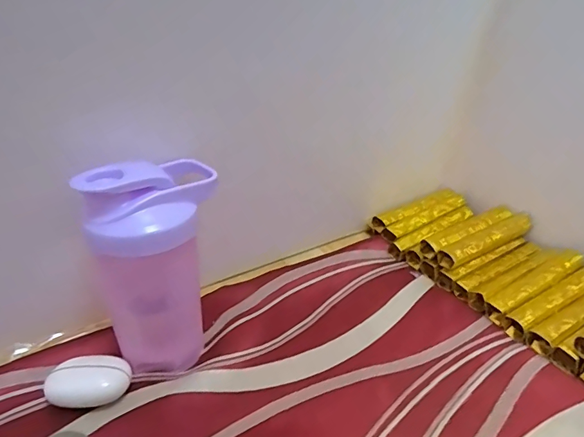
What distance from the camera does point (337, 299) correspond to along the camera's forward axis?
0.470 m

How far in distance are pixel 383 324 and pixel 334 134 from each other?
0.213 metres

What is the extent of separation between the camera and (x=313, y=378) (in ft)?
1.241

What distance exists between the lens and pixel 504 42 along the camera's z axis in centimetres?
52.6

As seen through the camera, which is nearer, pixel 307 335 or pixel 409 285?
pixel 307 335

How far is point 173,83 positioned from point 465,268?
1.183 ft

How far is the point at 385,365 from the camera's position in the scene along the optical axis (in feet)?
1.287

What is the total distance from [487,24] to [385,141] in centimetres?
17.4

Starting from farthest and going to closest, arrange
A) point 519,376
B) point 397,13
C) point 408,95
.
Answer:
point 408,95 → point 397,13 → point 519,376

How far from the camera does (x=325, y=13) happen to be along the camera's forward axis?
368 millimetres

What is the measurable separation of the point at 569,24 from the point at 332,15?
14.27 inches

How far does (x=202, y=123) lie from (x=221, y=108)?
0.020 metres

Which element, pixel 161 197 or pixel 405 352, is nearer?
pixel 161 197

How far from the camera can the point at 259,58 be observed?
334 millimetres

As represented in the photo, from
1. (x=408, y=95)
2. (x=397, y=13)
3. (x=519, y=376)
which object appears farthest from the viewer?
(x=408, y=95)

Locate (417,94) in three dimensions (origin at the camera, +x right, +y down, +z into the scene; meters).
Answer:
(0.151, -0.149, 0.527)

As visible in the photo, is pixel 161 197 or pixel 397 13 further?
pixel 397 13

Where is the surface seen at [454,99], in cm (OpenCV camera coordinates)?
(20.4, -14.9, 55.1)

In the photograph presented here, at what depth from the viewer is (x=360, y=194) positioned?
56.6cm

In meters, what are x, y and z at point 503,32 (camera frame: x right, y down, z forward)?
(0.251, -0.221, 0.521)

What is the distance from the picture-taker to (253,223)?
509 millimetres

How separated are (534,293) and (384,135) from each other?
240 millimetres

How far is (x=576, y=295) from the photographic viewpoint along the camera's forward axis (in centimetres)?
43.7
